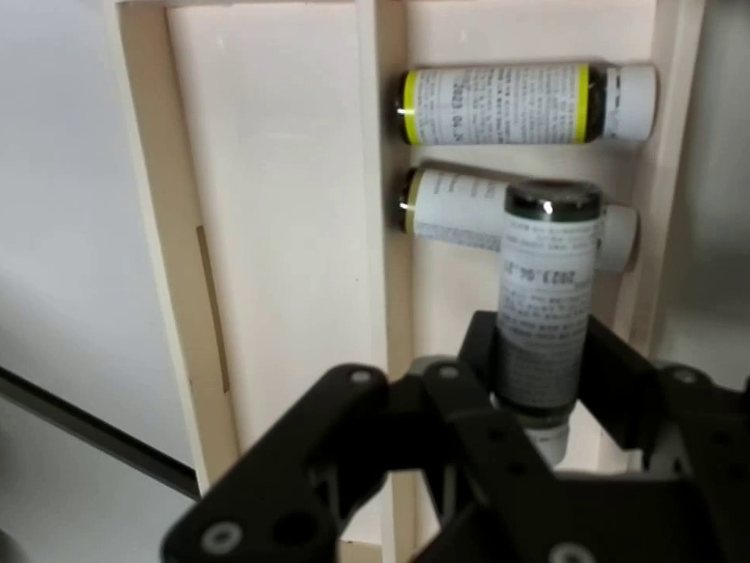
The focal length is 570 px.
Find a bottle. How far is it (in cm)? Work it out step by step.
Position in the image: (524, 104)
Opposite edges: (395, 105), (655, 102)
Apparent size = sqrt((655 - 395)**2 + (105 - 102)**2) = 260 px
Physical size ~ 7.8 cm
Distance = focal length * physical size / apparent size = 570 * 7.8 / 260 = 17.1 cm
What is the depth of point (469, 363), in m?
0.14
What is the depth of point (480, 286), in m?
0.22
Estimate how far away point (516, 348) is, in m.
0.15
